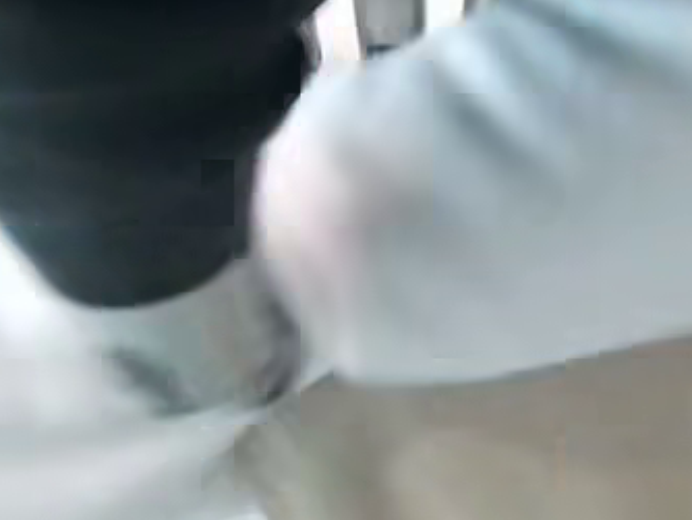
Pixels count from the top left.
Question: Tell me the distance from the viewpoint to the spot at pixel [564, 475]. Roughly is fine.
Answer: ~0.11 m

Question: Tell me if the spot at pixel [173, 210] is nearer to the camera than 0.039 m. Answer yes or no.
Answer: no

